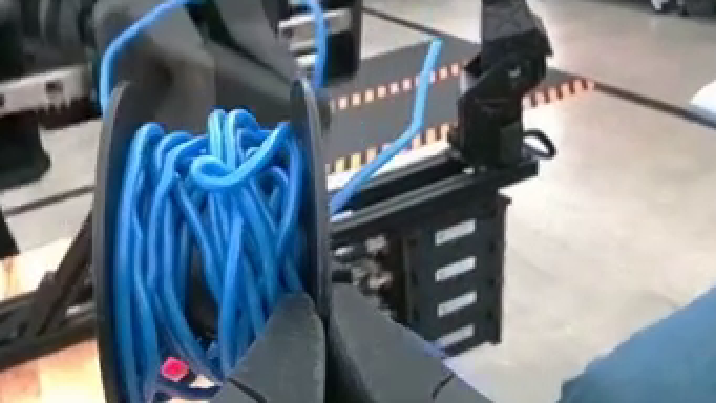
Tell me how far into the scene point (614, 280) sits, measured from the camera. 5.9 ft
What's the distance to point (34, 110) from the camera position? 0.7 ft
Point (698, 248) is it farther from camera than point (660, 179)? no
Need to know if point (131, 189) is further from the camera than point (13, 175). no
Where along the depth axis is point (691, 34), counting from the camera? 10.5 ft
